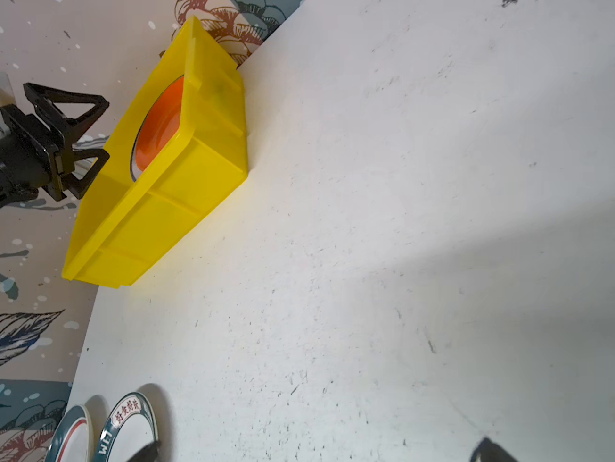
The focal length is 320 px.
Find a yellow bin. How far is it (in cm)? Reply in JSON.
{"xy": [135, 216], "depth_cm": 42.7}
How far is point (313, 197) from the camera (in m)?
0.32
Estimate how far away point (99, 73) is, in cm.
58.1
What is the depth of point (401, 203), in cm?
25.2
